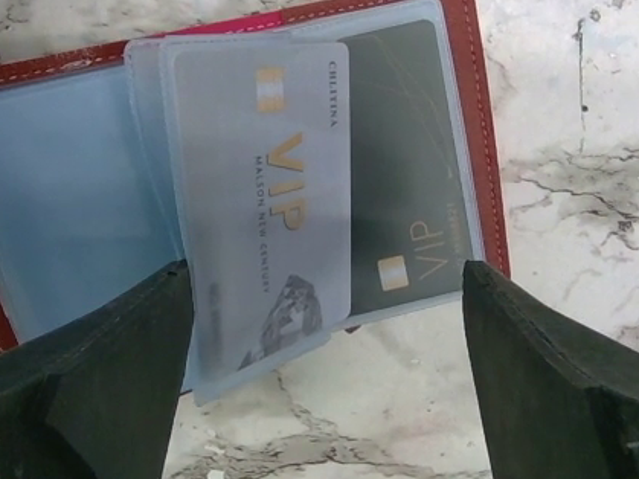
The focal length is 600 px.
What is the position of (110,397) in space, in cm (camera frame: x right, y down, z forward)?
(-3.4, 2.6, 10.2)

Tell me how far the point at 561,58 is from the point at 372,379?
0.420 ft

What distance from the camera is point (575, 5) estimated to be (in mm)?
183

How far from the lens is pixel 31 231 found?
16.1cm

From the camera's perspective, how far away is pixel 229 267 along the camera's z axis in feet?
0.521

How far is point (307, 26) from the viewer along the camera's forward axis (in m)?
0.165

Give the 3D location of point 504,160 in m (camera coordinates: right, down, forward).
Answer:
(0.062, -0.027, 0.197)

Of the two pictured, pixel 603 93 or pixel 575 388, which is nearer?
pixel 575 388

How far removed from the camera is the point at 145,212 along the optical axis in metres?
0.162

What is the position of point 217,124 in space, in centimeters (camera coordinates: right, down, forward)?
(-2.5, -2.9, 14.8)

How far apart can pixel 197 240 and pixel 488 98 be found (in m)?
0.103

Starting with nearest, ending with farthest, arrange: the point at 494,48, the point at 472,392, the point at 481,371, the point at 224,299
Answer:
1. the point at 481,371
2. the point at 224,299
3. the point at 494,48
4. the point at 472,392

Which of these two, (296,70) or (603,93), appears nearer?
(296,70)

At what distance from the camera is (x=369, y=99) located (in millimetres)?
169

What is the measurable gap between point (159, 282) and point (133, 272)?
3.8 cm

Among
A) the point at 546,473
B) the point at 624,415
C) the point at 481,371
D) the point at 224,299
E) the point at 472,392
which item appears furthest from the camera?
the point at 472,392

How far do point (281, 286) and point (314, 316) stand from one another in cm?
1.8

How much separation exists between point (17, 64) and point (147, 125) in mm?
46

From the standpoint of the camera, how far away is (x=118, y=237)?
164 mm

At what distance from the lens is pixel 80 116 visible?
15.7cm

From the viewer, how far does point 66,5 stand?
0.540ft

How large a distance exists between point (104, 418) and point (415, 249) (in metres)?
0.111
